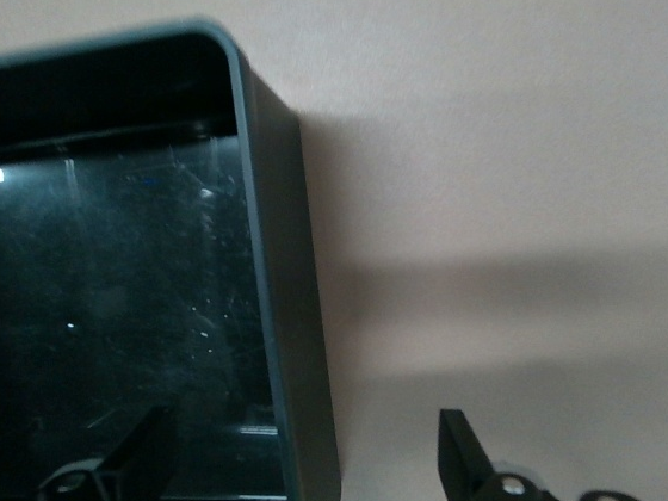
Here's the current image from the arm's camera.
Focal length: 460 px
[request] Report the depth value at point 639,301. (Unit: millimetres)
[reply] 215
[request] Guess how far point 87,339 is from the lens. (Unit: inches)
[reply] 11.1
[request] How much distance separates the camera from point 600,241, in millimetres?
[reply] 215
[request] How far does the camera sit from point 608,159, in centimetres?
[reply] 20.9
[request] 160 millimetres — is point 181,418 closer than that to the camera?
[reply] nope
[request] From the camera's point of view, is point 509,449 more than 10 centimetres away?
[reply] yep
